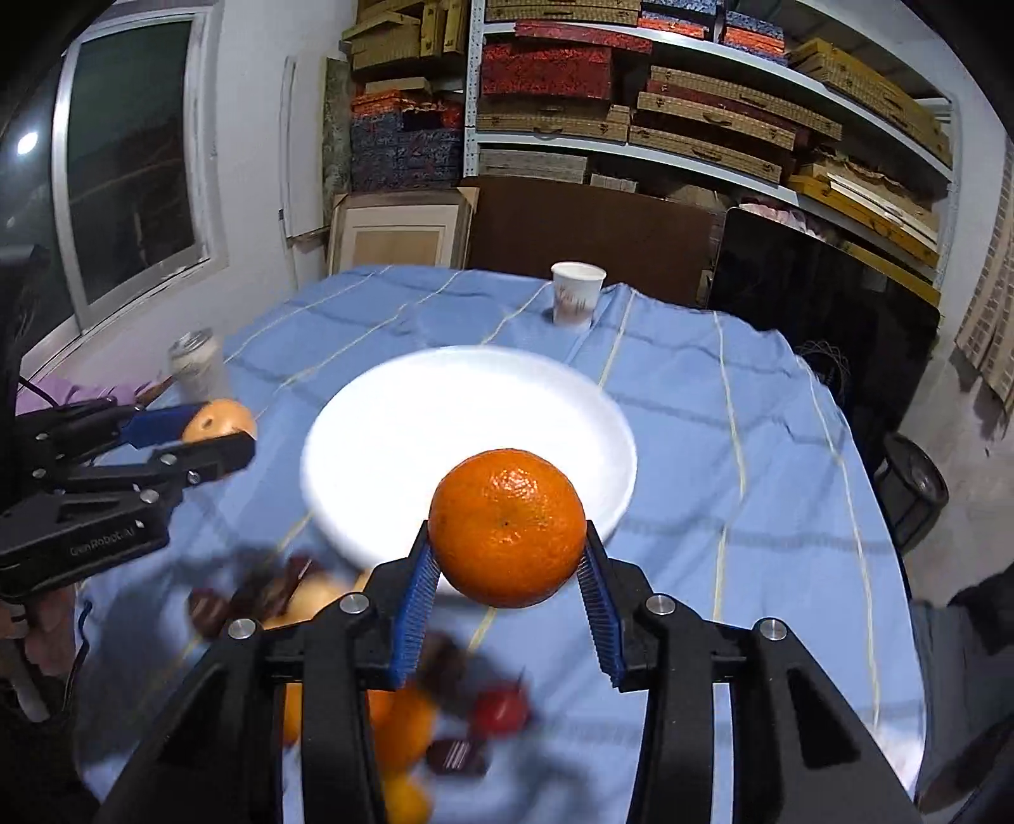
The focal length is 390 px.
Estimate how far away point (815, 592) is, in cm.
21.3
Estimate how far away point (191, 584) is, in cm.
20.1
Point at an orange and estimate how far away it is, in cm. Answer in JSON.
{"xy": [508, 530], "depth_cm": 9.4}
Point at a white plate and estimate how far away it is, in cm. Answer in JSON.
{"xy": [381, 444], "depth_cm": 32.1}
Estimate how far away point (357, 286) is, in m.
0.62
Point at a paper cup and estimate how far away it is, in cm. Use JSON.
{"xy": [575, 281], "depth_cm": 47.2}
